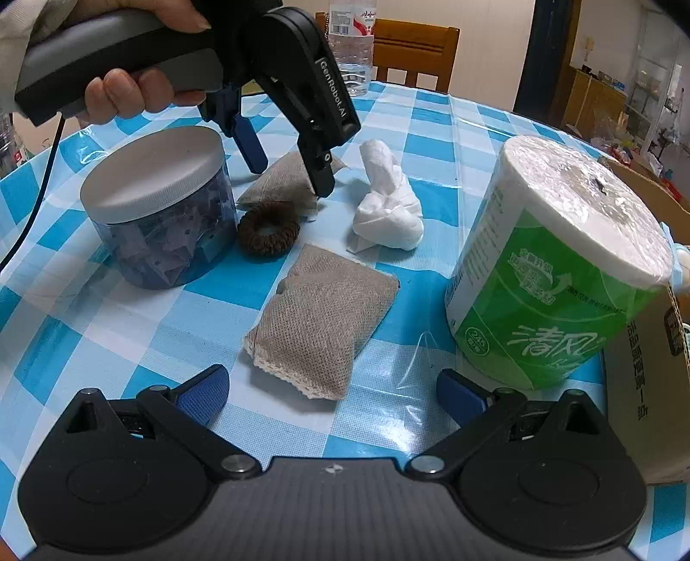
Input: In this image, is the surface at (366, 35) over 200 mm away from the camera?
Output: Yes.
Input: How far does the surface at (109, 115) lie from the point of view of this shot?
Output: 110 mm.
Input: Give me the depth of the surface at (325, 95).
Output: 142 mm.
